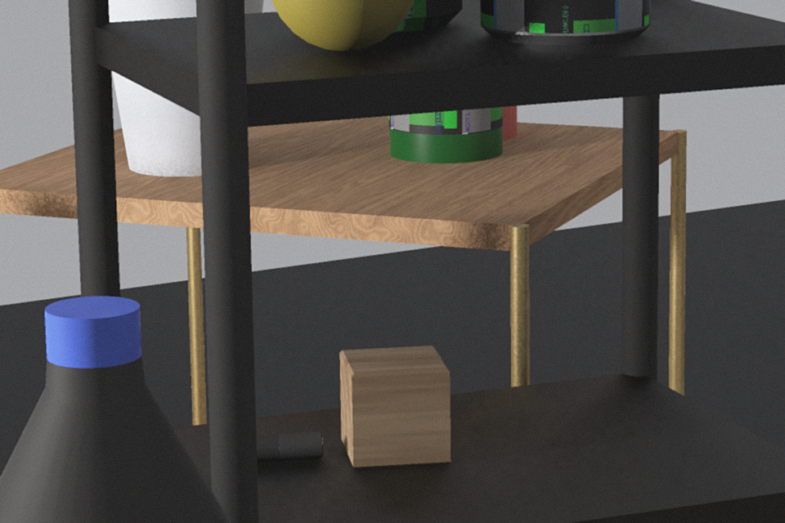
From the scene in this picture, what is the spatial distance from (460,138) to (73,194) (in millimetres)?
203

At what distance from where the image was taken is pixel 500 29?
974 mm

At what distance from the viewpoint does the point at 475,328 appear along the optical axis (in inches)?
218.21

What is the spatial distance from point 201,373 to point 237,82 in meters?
0.68

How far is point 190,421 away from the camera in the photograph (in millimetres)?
4878

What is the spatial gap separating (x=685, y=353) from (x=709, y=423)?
4246 mm

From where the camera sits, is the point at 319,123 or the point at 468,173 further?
the point at 319,123

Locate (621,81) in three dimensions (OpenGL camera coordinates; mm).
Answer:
(84, 66, -937)

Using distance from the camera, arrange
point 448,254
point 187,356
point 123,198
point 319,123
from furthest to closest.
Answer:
1. point 448,254
2. point 187,356
3. point 319,123
4. point 123,198

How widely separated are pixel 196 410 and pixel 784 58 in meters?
0.67

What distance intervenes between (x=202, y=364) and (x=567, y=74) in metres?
0.65

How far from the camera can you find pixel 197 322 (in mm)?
1534

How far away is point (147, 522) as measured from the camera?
795 mm

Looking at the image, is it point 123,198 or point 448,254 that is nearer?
point 123,198

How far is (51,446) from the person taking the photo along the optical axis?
0.80 meters

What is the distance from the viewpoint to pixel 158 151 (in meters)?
1.29

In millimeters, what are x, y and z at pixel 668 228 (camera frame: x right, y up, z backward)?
(703, 84, -6508)

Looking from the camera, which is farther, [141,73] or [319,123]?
[319,123]

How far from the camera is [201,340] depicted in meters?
1.54

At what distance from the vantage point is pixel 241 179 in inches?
34.79

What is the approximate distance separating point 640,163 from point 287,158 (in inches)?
9.88

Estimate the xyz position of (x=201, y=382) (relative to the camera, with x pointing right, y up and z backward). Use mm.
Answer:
(-115, -73, -1543)

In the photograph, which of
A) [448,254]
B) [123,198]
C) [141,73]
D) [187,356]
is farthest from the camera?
[448,254]
